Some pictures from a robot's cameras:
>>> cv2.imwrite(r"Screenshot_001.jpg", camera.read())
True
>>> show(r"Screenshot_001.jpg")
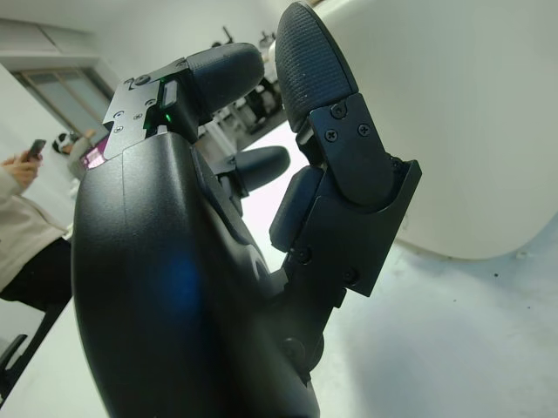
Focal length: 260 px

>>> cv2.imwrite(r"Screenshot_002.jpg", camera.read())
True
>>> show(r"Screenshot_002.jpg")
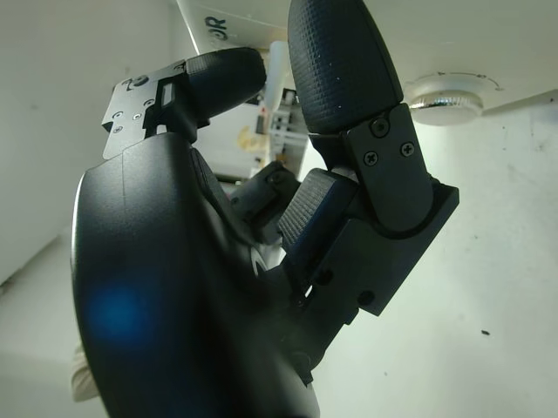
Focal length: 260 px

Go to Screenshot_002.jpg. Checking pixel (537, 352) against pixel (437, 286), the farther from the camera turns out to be pixel (437, 286).
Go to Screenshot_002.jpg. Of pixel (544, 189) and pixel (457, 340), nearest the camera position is pixel (544, 189).
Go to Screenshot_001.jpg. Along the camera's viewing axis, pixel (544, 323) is 3.2 in out.
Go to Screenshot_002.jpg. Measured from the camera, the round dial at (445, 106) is 4.8 in away.
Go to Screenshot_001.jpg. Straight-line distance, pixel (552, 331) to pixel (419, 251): 2.2 in.
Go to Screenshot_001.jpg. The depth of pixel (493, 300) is 3.8 in.
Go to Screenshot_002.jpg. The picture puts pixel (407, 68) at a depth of 4.7 in.
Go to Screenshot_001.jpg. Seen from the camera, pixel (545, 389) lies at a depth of 2.7 in.
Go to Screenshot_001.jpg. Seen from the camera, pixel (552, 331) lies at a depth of 3.1 in.
